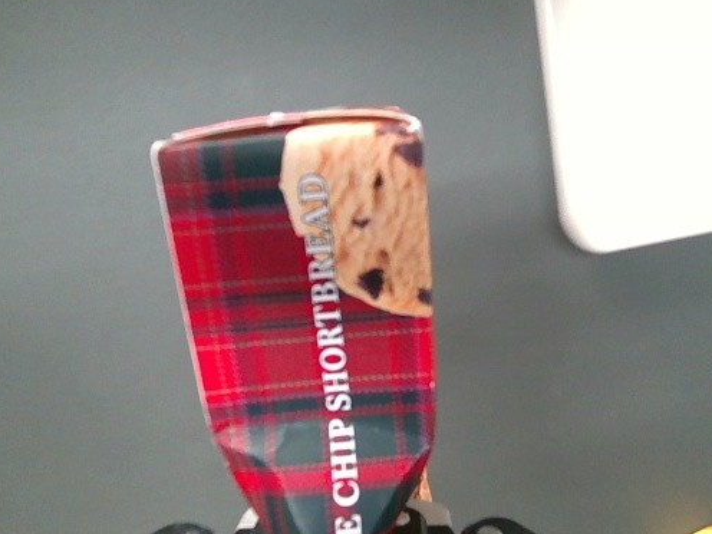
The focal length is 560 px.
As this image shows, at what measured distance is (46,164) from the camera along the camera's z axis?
0.394m

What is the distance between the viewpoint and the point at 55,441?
43.4 centimetres

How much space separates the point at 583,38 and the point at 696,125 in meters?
0.108

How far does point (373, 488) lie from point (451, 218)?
32.2 centimetres

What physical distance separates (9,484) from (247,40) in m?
0.382

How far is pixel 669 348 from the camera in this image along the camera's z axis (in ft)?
1.395

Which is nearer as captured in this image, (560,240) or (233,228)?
(233,228)

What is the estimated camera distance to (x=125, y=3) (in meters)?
0.376

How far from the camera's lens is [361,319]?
9.0 cm

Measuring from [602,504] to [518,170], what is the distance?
289mm

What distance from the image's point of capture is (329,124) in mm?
86

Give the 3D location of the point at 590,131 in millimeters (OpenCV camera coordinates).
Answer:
(170, -98, 396)

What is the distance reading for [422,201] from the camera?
87mm

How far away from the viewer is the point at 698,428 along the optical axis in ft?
1.441

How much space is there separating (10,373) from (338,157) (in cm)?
43.2

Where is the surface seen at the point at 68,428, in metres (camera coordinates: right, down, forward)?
(-0.219, 0.123, 0.431)

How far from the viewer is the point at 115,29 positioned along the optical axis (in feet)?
1.240

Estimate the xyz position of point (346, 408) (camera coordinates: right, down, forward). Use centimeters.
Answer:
(-0.1, 2.4, 9.2)

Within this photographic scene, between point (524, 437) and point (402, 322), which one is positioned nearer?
point (402, 322)

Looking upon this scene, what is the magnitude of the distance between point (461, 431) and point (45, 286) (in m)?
0.328

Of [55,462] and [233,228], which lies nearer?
[233,228]
